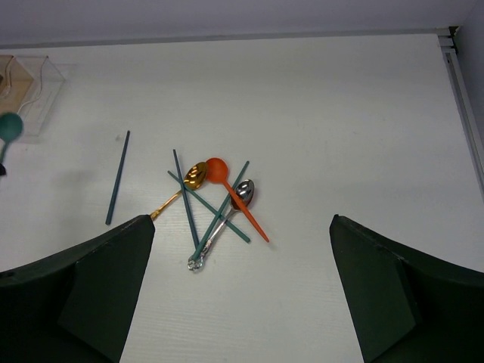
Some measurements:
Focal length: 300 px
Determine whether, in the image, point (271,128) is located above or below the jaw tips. above
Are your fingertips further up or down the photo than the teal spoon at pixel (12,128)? down
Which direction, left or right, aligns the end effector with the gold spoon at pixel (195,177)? left
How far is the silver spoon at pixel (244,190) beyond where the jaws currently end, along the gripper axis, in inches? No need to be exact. 8 inches
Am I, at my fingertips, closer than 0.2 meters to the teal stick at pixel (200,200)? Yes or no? no
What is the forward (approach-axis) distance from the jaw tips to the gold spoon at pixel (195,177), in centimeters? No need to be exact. 24 centimeters
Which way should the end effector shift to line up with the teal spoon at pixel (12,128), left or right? left
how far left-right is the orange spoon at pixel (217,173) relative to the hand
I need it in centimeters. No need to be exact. left by 4 centimeters
